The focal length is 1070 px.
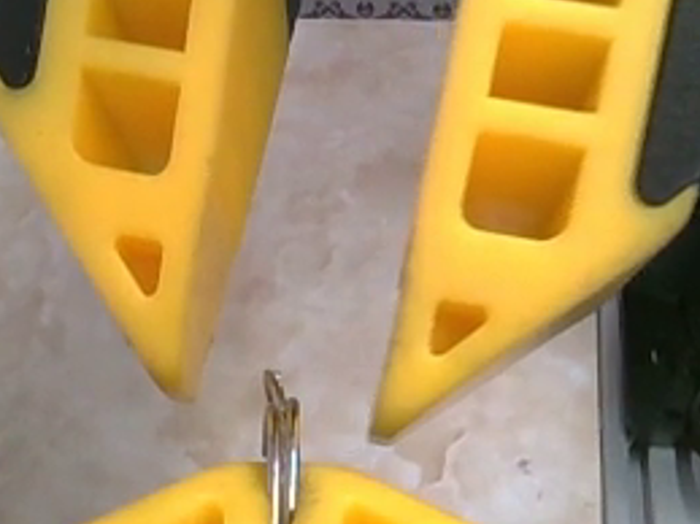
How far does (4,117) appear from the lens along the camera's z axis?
109mm

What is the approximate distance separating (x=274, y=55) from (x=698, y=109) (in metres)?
0.06

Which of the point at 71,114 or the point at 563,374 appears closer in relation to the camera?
the point at 71,114

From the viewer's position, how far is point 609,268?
0.11 m

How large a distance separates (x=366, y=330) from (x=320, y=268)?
51 millimetres

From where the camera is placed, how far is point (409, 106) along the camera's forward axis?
0.66 m

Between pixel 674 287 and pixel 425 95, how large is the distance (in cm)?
23.1

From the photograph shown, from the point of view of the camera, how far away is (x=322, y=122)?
657mm

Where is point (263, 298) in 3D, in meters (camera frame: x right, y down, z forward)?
(-0.045, 0.018, 0.552)

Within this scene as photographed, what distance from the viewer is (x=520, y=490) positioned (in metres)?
0.46

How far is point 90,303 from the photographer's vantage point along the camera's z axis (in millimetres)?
557

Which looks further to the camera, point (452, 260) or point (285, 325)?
point (285, 325)

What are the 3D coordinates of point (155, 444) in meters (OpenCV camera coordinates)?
(-0.089, 0.082, 0.491)

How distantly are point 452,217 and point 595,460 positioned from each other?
38.6cm

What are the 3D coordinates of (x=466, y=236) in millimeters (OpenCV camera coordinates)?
(11, -3, 106)

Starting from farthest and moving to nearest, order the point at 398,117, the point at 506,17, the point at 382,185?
the point at 398,117 > the point at 382,185 > the point at 506,17

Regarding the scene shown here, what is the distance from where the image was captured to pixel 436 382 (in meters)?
0.11

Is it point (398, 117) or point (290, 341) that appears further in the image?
point (398, 117)

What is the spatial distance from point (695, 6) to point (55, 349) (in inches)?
18.61

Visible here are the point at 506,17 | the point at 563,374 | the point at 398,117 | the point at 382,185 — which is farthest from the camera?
the point at 398,117

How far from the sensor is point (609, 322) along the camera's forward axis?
20.67 inches

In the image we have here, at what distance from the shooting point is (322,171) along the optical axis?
621 mm
